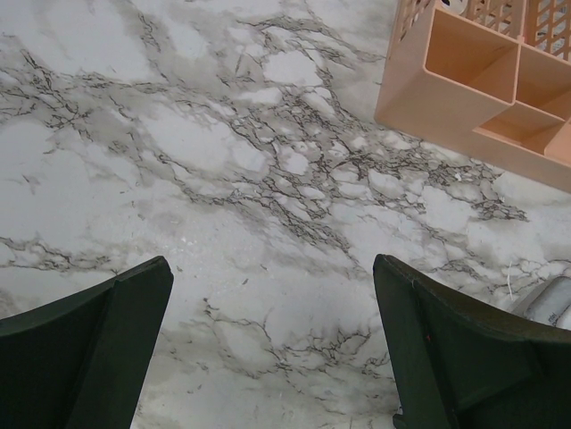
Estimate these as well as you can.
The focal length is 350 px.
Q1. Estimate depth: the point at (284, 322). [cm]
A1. about 29.7 centimetres

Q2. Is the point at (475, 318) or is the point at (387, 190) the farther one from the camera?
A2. the point at (387, 190)

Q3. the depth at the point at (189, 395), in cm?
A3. about 27.2 centimetres

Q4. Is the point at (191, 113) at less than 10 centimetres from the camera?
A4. no

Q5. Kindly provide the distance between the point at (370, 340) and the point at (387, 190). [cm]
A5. about 14.0 centimetres

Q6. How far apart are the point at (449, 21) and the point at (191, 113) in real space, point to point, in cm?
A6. about 23.4 centimetres

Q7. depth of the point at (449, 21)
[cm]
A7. about 28.9 centimetres

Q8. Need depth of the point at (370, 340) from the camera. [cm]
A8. about 30.9 centimetres

